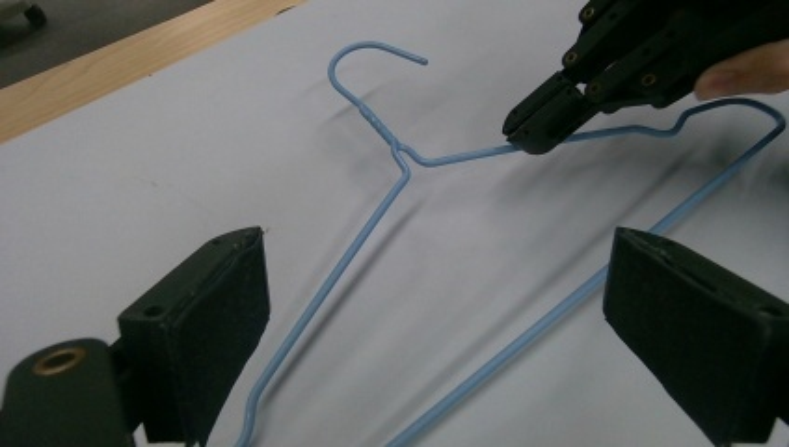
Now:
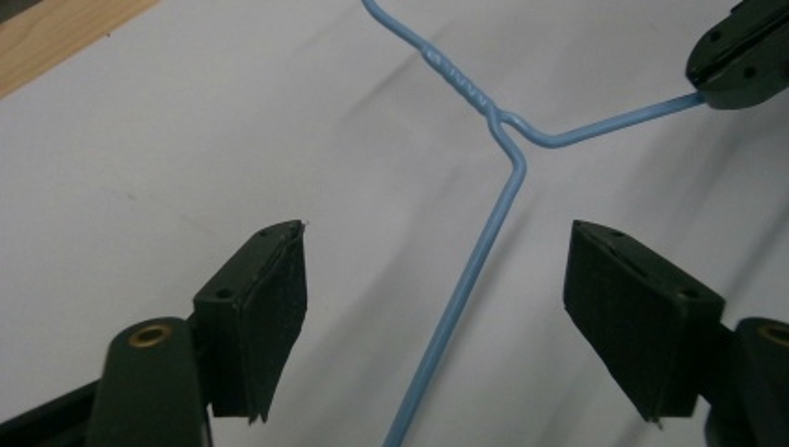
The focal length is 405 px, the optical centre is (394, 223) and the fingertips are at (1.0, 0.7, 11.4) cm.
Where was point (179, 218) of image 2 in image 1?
[187, 201]
